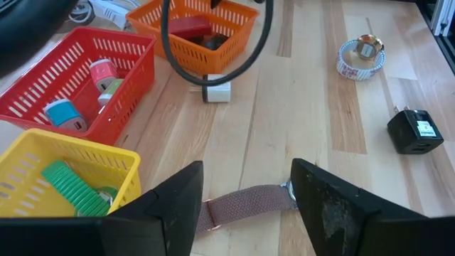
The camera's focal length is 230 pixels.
[request] Is the tool tip left of the red basket at <65, 65>? Return a boolean.
[reply] False
[request] Nearest to the fingers out of the brown strip and the black adapter?
[reply] The brown strip
[request] Need to align with the white charger: what's my horizontal and vertical correction?
[reply] 2.5 cm left, then 0.5 cm up
[request] Is moving up or moving down in the wrist cam view what aims the gripper at the red basket at <65, 65>?
[reply] Up
[request] How far is the yellow basket at <43, 160> displaced sideways from the gripper fingers?
[reply] 18.4 cm left
